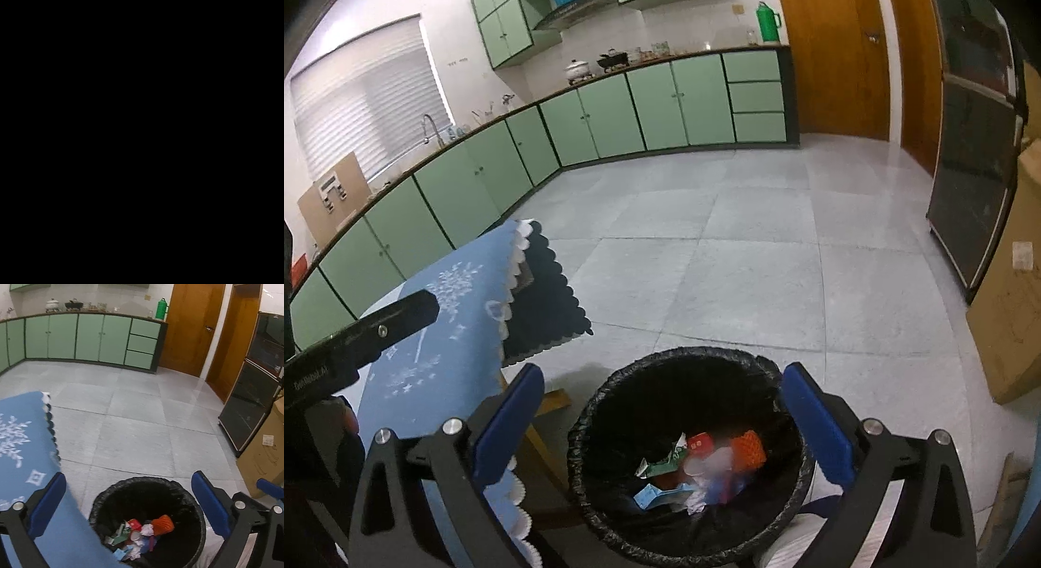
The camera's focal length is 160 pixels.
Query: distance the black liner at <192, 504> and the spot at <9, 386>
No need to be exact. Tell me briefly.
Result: Somewhere around 75 inches.
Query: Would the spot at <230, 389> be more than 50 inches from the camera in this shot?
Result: yep
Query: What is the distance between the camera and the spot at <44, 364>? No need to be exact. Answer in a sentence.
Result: I'd estimate 70 inches.
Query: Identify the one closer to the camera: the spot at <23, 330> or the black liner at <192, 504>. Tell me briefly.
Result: The black liner at <192, 504>, by the look of it.
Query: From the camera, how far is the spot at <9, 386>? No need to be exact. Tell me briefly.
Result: Roughly 47 inches.
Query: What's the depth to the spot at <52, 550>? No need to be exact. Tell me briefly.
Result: Roughly 5 inches from the viewpoint.
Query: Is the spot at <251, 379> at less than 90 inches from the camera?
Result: yep
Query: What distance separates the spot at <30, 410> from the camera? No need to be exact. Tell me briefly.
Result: Approximately 12 inches.
